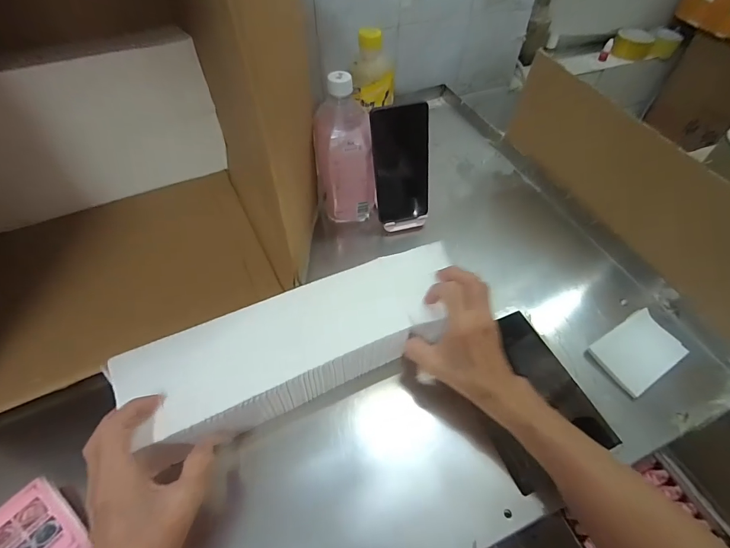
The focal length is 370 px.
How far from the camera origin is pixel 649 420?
0.392m

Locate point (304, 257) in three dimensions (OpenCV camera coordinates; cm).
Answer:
(-8.1, -2.2, 50.4)

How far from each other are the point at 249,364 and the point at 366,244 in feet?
0.905

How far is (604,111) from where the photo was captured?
47.3cm

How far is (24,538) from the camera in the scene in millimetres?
318

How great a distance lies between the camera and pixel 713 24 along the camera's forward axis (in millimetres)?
872

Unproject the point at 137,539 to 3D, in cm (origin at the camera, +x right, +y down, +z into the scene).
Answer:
(-15.5, 18.2, 26.0)

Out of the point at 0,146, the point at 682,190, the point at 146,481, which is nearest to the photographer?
the point at 146,481

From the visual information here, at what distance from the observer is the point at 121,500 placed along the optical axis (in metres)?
0.272

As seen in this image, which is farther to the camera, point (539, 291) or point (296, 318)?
point (539, 291)

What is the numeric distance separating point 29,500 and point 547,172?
2.386 ft

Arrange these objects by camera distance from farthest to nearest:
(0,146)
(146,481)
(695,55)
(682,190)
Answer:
(695,55), (0,146), (682,190), (146,481)

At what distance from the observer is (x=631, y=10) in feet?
3.314

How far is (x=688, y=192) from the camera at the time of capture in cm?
40.9

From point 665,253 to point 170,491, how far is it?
0.584 m

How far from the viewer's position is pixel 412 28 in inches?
26.80

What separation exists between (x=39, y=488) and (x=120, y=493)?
0.128 m

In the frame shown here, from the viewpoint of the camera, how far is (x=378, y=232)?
0.585 m

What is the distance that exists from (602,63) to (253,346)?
1.122 m

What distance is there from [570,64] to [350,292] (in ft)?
3.280

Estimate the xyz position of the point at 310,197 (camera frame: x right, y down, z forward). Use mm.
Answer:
(-75, -104, 516)

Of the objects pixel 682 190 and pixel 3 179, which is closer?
pixel 682 190

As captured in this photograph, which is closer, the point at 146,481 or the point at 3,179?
the point at 146,481
